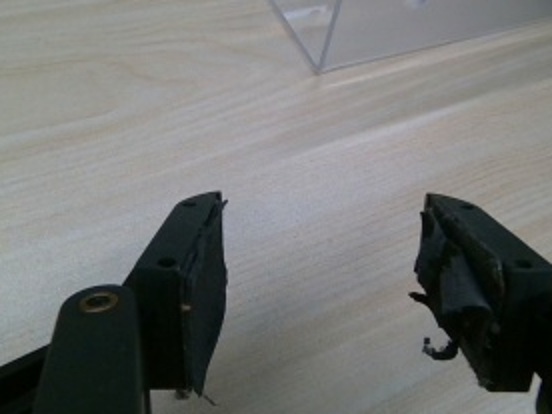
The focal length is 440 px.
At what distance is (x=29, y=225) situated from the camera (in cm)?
13.8

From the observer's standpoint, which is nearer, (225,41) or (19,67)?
(19,67)

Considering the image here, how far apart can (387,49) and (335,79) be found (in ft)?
0.091

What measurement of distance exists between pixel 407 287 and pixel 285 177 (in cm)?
5.7

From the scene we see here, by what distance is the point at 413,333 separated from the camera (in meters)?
0.136

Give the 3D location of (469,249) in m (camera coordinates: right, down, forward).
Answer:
(0.037, 0.008, 0.082)

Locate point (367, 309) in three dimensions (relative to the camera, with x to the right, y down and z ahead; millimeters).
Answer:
(29, 33, 138)

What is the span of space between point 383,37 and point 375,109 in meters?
0.030

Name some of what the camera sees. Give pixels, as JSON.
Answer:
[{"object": "clear plastic rack", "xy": [421, 17]}]

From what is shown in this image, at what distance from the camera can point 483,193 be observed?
166 mm

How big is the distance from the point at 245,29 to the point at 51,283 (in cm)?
13.1

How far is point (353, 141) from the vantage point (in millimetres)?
170

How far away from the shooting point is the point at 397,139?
17.3cm

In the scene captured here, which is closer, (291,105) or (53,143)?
(53,143)

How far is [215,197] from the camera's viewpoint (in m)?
0.098

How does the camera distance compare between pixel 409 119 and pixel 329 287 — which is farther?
pixel 409 119

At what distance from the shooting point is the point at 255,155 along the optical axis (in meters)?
0.161

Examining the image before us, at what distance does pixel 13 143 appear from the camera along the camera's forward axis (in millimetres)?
151
